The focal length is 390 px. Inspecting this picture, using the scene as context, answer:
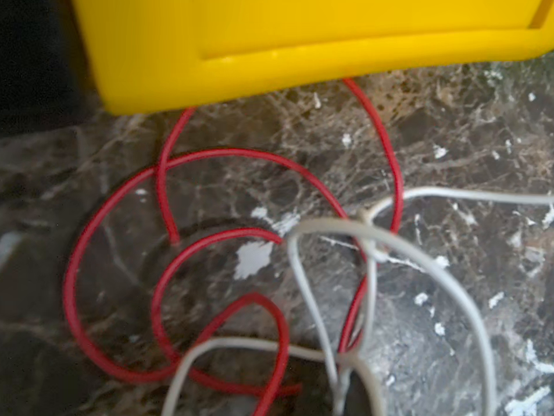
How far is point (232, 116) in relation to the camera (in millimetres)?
103

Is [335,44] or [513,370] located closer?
[335,44]

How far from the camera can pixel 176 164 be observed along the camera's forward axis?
0.098m

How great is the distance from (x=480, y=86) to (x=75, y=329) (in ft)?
0.442

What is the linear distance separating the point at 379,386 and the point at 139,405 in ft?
0.194

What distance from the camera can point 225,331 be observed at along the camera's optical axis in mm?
99

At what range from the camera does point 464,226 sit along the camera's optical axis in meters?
0.120

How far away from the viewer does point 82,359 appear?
91mm

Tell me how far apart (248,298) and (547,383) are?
0.346 ft

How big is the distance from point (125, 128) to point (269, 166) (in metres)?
0.035

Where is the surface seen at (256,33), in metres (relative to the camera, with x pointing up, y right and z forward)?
(0.028, -0.003, 0.066)

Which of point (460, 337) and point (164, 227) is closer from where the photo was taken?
point (164, 227)

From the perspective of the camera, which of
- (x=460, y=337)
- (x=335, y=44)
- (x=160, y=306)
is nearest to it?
(x=335, y=44)

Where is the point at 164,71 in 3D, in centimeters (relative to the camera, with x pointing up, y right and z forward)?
(2.1, -1.7, 6.4)

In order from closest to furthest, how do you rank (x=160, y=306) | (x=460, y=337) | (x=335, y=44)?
1. (x=335, y=44)
2. (x=160, y=306)
3. (x=460, y=337)

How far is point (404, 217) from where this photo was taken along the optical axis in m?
0.115

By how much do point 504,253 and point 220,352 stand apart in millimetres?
95

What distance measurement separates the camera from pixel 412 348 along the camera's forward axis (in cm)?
11.2

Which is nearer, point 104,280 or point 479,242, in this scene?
point 104,280

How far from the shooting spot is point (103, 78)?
0.062 m

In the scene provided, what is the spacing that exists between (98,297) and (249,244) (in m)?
0.033

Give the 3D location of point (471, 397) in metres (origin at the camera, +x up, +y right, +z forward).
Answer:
(-0.053, 0.059, 0.116)

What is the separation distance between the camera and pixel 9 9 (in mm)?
52
